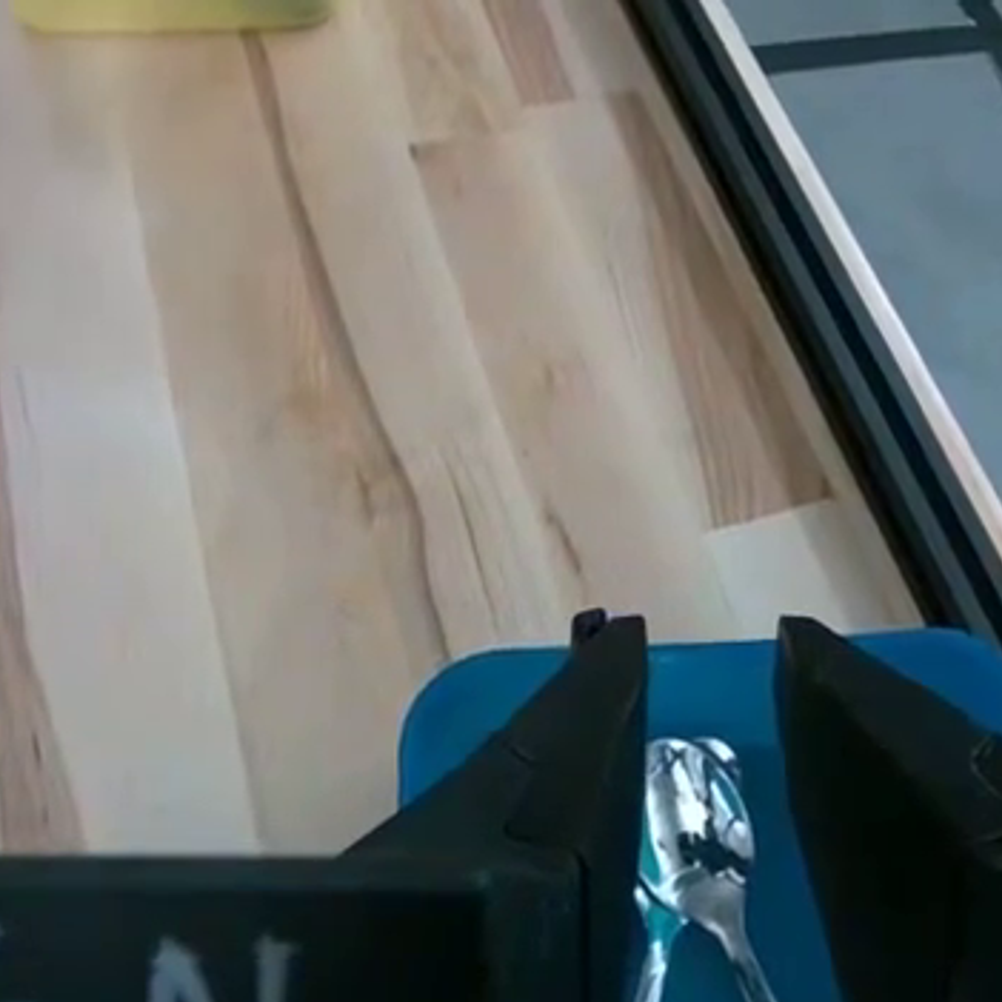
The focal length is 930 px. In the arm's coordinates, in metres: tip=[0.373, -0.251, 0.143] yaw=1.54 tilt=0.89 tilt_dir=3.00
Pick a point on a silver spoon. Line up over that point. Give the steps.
Silver spoon: at (695, 806)
Where the gripper would land: (612, 859)
Gap right in the picture ~ 0.017 m
Gap up in the picture ~ 0.010 m
Picture right, in the arm's axes = (cos(yaw), sin(yaw)) = (cos(1.54), sin(1.54)) = (0.031, 1.000)
Picture up, in the arm's axes = (-sin(yaw), cos(yaw)) = (-1.000, 0.031)
Move = gap right * picture right + gap up * picture up = 0.017 * (0.031, 1.000) + 0.010 * (-1.000, 0.031) = (-0.009, 0.017) m
New position = tip + move = (0.373, -0.251) + (-0.009, 0.017) = (0.364, -0.234) m
Distance to move = sqrt((-0.009)**2 + 0.017**2) = 0.019 m
Lined up already (within 0.02 m)? 0.019 < 0.02, so yes
